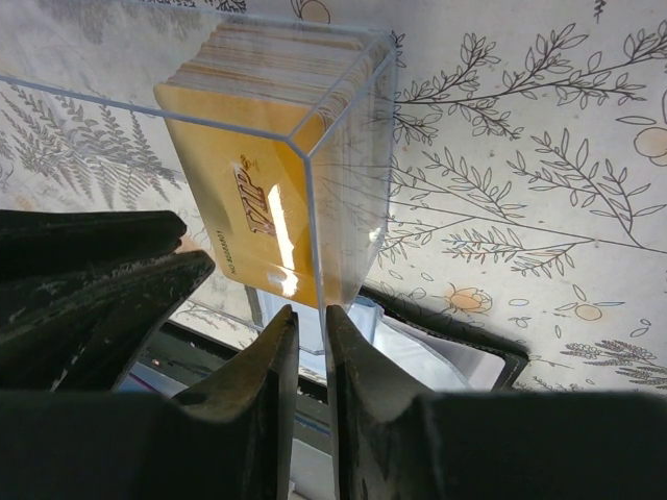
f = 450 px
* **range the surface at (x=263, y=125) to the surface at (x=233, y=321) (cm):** 24.4
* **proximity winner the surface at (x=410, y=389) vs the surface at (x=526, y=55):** surface at (x=410, y=389)
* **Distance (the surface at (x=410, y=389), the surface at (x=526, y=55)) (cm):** 9.9
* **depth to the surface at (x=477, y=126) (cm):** 14.6
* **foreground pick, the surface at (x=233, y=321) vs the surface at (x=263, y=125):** surface at (x=263, y=125)
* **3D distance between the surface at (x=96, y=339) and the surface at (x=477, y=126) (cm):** 13.6
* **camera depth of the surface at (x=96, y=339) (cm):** 13.2
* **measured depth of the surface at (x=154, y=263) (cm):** 13.7
